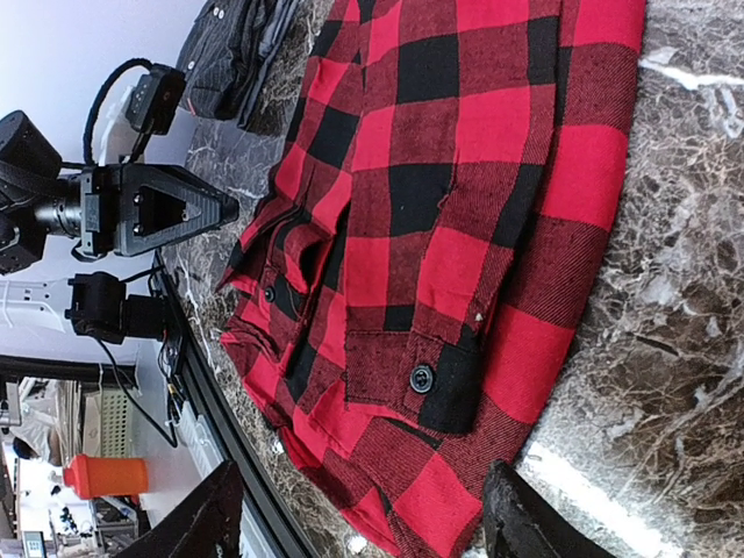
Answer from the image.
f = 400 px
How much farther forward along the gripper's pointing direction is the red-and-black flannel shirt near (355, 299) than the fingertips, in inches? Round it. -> approximately 5 in
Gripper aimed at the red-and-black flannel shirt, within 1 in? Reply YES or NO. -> YES
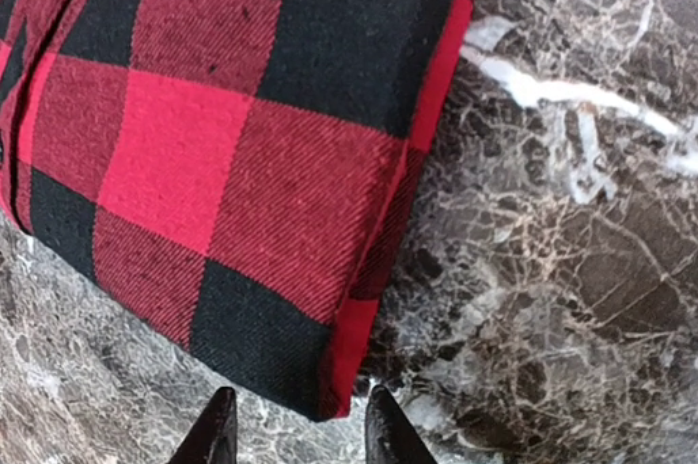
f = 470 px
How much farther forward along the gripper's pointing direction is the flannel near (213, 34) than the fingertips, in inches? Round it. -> approximately 2 in
